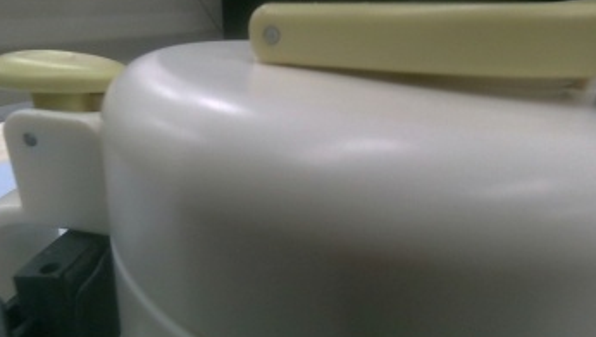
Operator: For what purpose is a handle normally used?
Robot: Gripping, lifting or carrying
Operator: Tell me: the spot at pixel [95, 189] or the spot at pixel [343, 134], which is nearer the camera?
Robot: the spot at pixel [343, 134]
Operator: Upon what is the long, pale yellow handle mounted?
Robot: The handle is on top of the large, rounded, off-white object.
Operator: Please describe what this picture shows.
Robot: The picture is a close view of a glossy, rounded, off-white appliance or container with pale yellow fittings, beside a dark block-shaped part at the lower left.
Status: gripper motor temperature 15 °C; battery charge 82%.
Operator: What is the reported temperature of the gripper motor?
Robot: The reported gripper motor temperature is 15 °C.
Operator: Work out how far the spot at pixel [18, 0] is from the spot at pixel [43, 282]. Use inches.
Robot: 53.3 inches
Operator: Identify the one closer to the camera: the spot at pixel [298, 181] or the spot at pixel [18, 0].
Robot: the spot at pixel [298, 181]
